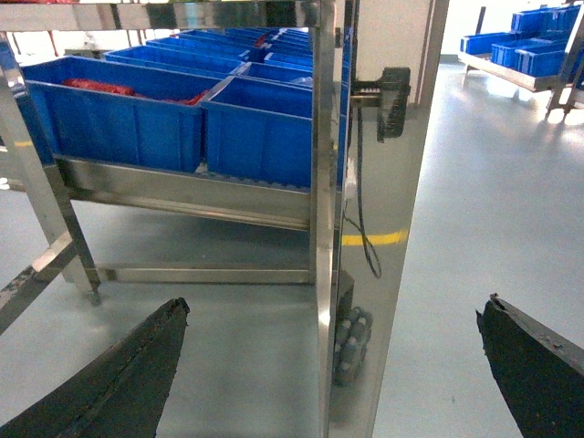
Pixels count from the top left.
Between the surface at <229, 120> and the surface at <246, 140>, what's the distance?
It comes to 6.0 cm.

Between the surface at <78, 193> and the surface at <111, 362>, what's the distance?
It comes to 95.5 cm.

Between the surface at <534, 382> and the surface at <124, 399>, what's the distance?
It comes to 8.7 cm.

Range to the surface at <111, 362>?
7.6 cm from the camera.

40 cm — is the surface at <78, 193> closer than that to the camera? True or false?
false

